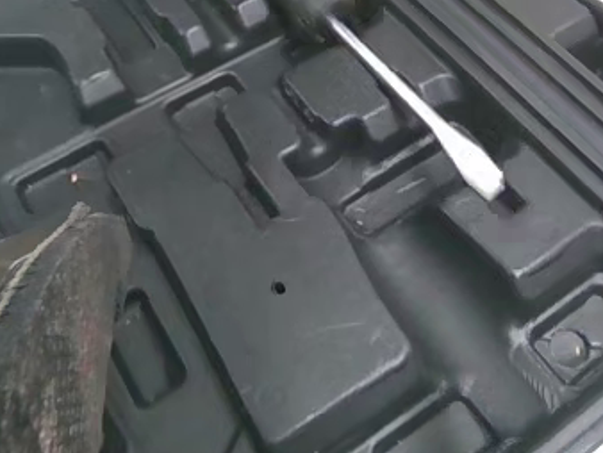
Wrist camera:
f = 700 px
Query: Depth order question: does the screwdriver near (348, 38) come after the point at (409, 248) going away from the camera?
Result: Yes.
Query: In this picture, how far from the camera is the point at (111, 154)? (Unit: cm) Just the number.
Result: 20
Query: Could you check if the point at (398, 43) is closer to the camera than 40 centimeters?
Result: Yes.
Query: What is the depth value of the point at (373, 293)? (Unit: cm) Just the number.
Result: 16
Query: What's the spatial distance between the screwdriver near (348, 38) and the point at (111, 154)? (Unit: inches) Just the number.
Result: 3
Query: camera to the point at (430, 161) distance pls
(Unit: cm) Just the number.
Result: 18
